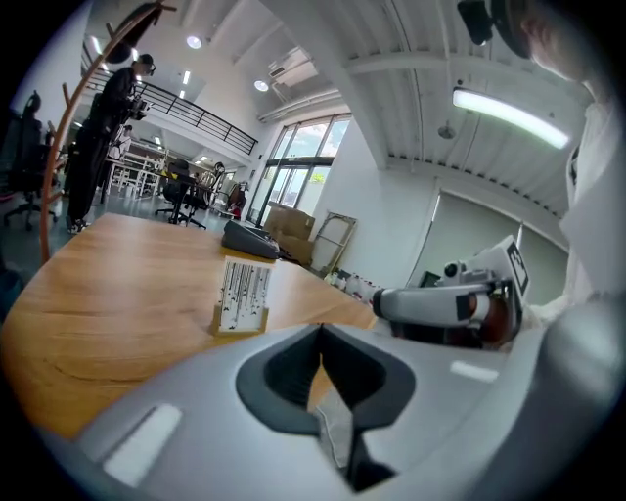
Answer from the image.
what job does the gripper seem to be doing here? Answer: It seems to be working at a wooden table, possibly about to handle the small card in its holder, though nothing is clearly gripped yet.
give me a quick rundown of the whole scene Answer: A fisheye view over a grey gripper with dark jaws shows a wooden table with a printed card in a small stand and a dark grey device near the far edge. Another gripper-like device is on the right, next to a person in light clothing. Behind is a bright, high-ceilinged workspace with a railed upper level, tall windows, cardboard boxes, office chairs and a person in dark clothes standing by a wooden coat rack.
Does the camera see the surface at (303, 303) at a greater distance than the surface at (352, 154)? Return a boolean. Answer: False
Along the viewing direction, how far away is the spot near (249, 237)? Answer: Approx. 72 cm.
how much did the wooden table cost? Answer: Can't tell the price from a photo.
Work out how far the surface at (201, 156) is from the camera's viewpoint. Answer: Approx. 411 cm.
